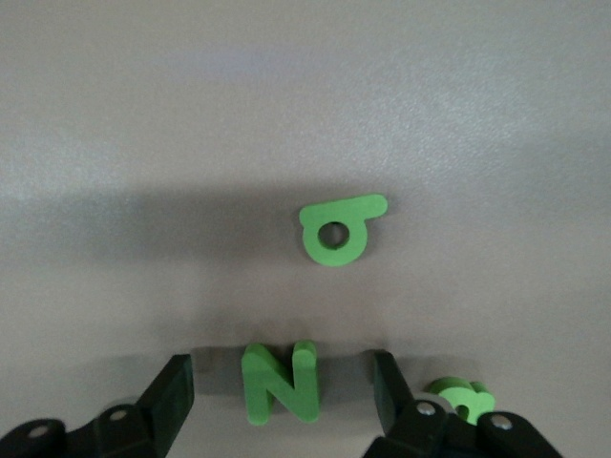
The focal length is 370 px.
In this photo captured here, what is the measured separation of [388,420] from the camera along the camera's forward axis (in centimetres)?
12.5

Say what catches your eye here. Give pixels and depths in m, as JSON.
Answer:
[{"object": "green looped letter", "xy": [338, 229], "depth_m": 0.142}]

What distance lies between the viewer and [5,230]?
148 mm

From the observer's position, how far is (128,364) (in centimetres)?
15.4

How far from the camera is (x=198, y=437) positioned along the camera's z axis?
0.157 m

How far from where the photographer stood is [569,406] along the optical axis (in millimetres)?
148

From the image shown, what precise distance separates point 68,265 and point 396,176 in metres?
0.135

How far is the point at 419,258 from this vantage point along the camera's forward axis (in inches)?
5.60

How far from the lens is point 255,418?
0.482 feet

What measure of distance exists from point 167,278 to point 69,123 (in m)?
0.070

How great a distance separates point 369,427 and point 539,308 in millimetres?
83

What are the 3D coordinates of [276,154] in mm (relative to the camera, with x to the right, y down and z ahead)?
(-12, -29, 139)

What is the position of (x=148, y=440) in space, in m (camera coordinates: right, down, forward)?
(-0.040, 0.053, 0.092)

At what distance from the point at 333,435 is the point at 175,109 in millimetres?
146

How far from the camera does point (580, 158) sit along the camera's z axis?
13.5 centimetres
